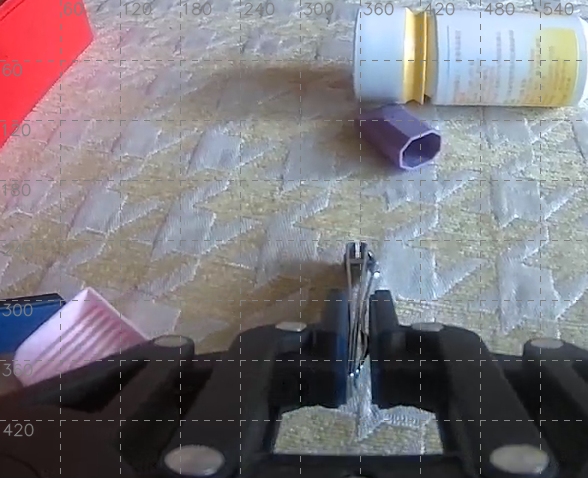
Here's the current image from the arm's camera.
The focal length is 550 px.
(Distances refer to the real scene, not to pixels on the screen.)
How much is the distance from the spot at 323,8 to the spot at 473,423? about 12.0 in
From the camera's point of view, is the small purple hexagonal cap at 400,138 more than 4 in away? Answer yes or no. yes
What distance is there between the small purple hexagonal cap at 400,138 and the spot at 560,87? about 3.1 in
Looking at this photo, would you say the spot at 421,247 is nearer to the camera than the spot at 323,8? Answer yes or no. yes
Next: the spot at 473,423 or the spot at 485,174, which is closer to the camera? the spot at 473,423
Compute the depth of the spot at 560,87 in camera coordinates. about 8.5 in
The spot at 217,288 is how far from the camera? about 7.8 in
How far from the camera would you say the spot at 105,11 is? about 14.0 in
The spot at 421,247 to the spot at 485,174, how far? about 1.9 in
